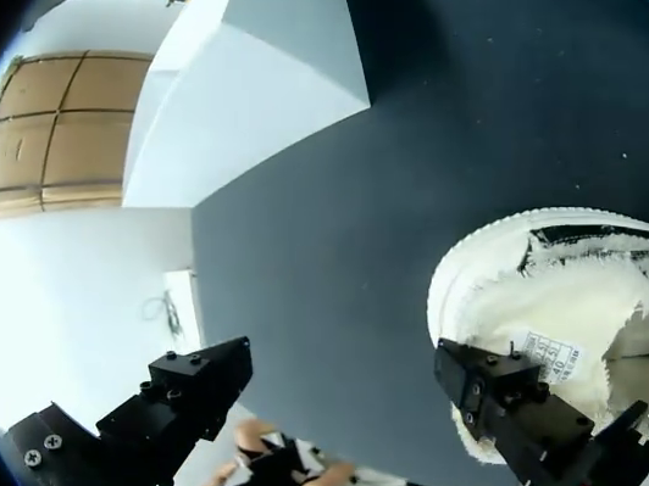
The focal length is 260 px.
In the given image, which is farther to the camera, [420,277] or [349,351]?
[349,351]

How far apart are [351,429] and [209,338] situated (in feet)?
1.049

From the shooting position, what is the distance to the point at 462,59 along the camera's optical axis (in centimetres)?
13.9

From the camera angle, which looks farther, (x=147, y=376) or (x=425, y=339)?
(x=147, y=376)

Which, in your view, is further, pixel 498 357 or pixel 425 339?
pixel 425 339

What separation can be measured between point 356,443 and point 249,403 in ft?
0.711

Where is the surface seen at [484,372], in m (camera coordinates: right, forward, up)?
(0.046, 0.057, -0.037)

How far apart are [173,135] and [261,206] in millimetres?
134

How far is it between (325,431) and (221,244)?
289mm

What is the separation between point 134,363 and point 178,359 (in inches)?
49.70

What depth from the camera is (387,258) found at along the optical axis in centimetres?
19.1

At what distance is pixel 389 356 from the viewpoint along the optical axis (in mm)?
190

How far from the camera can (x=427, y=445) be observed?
163mm

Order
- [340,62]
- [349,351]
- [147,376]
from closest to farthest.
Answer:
[340,62] → [349,351] → [147,376]

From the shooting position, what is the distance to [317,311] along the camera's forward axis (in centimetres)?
23.9

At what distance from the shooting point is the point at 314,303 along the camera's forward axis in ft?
0.793

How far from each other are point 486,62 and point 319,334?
0.918ft

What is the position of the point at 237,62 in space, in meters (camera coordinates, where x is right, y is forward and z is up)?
(-0.052, 0.116, 0.105)

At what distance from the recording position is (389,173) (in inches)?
7.36

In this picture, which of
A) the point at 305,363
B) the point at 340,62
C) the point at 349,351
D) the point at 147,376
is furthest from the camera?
the point at 147,376

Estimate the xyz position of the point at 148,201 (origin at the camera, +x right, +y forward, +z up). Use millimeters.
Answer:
(-270, 323, 65)

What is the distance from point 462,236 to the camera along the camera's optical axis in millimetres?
153

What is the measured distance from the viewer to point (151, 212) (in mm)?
1019
